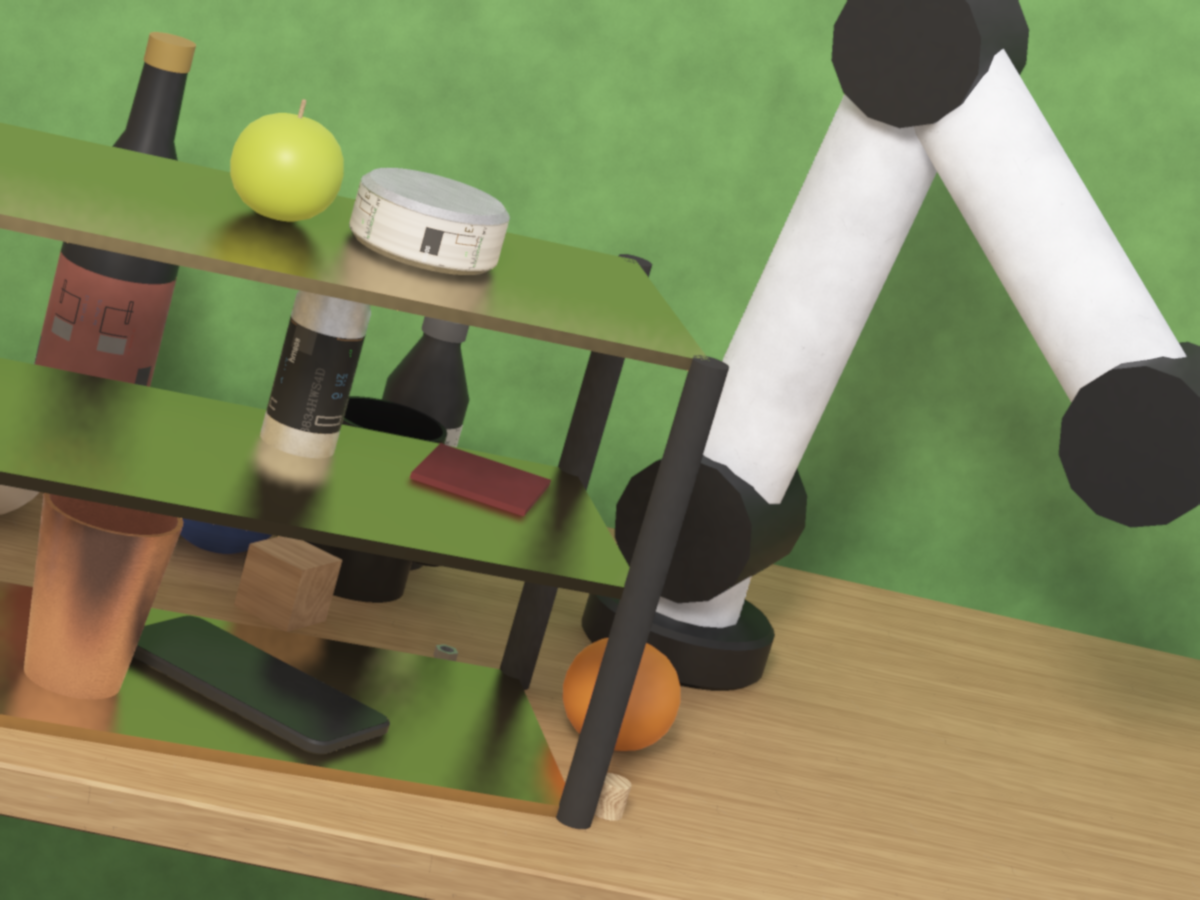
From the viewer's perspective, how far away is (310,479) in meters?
1.798

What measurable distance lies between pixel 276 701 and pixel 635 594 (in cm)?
21.9

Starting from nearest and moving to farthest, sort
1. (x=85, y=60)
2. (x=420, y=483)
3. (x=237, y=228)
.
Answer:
(x=237, y=228) < (x=420, y=483) < (x=85, y=60)

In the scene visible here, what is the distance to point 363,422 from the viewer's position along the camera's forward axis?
2.085 metres

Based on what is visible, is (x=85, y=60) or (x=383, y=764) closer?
(x=383, y=764)

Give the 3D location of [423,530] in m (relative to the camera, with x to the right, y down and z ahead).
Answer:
(-0.097, 0.044, 1.769)

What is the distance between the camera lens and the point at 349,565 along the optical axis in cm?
204.0

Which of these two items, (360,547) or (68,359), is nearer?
(360,547)

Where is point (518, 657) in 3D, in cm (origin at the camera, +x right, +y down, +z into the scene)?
(-5.0, 12.7, 197.3)

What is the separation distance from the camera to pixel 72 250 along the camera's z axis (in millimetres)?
2046

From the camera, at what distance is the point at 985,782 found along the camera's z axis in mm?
2052

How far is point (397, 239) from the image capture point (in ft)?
5.736

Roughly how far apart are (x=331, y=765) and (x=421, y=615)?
11.34 inches

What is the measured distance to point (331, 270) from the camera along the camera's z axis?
1700 mm

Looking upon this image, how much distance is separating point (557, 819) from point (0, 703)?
1.041 ft

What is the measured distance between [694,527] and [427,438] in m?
0.184

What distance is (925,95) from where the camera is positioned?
6.341 ft

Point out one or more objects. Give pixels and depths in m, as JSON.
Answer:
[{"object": "block", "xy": [287, 583], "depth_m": 1.961}, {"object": "phone", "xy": [257, 685], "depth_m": 1.834}]
